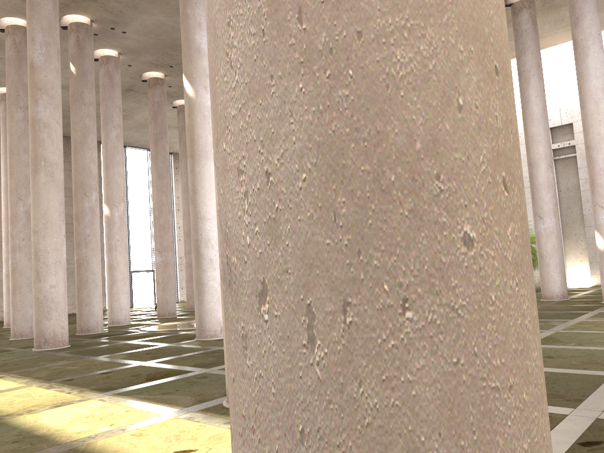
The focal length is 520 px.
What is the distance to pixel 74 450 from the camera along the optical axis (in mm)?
4776

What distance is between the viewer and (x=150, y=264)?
34797mm

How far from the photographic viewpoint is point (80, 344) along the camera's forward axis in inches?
544

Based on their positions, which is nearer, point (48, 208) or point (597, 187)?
point (48, 208)

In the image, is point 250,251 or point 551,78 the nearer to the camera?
point 250,251

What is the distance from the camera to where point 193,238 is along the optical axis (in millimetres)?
13145

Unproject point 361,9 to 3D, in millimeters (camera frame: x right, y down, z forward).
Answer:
(120, -441, 1063)

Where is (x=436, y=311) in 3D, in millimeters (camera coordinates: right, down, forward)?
(260, 165, 1015)

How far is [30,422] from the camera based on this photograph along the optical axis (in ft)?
19.4

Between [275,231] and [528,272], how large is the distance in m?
0.58

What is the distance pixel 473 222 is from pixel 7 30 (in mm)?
20222

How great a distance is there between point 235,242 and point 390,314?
399 millimetres

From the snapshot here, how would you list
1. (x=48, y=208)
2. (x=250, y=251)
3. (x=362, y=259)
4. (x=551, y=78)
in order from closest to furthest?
(x=362, y=259) → (x=250, y=251) → (x=48, y=208) → (x=551, y=78)

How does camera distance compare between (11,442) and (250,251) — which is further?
(11,442)

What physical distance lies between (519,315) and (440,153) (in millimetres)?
388

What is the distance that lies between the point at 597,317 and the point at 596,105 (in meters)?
6.83

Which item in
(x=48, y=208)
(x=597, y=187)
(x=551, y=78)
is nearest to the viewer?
(x=48, y=208)

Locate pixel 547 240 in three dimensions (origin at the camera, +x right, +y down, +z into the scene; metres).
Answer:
(8.10, 0.48, 17.28)

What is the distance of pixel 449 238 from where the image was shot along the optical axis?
40.8 inches

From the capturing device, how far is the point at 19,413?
252 inches

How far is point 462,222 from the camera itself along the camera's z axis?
1.05 meters

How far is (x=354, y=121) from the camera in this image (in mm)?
1046

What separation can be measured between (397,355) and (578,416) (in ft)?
15.3
